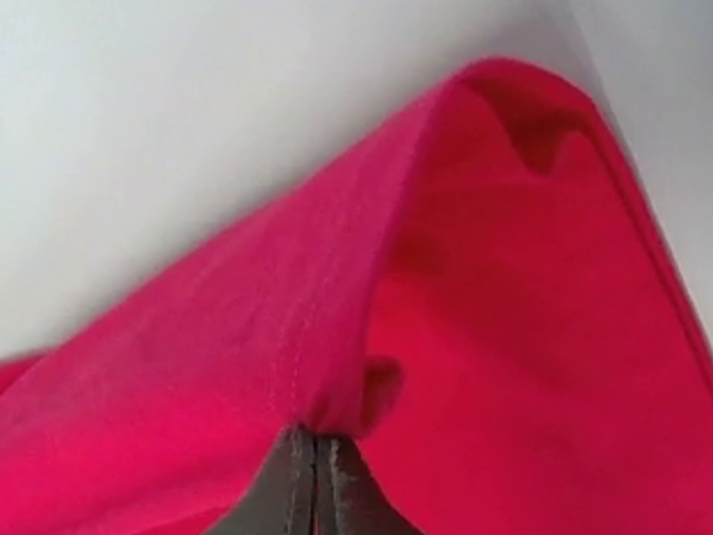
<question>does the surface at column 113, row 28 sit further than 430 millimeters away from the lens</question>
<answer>No</answer>
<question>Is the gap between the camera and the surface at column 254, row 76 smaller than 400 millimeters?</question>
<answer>Yes</answer>
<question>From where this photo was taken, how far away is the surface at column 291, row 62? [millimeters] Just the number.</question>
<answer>269</answer>
